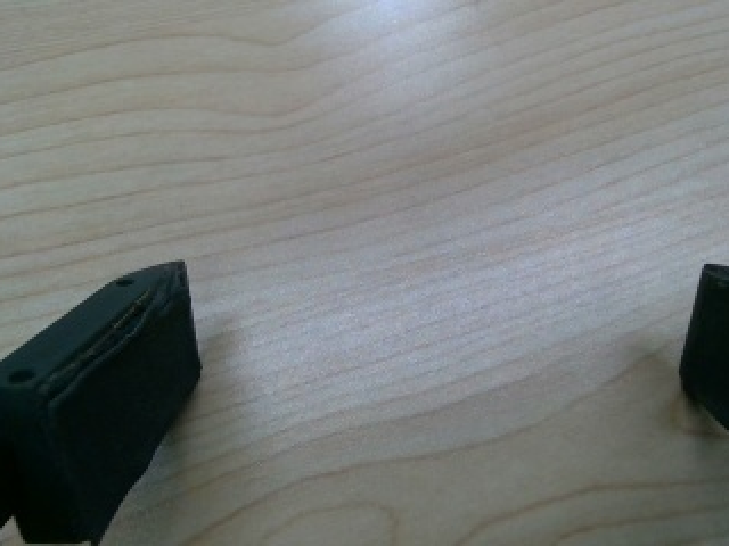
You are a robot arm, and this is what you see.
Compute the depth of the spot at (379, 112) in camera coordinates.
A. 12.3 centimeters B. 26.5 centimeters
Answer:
A
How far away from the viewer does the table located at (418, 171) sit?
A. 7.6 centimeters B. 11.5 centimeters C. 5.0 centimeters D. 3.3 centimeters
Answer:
B
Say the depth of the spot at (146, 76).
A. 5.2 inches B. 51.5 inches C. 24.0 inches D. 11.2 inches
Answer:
A
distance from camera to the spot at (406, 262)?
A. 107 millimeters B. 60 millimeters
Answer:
A
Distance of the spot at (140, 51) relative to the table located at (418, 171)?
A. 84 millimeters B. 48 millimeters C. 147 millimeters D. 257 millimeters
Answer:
A
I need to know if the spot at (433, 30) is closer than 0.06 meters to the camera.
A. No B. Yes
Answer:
A
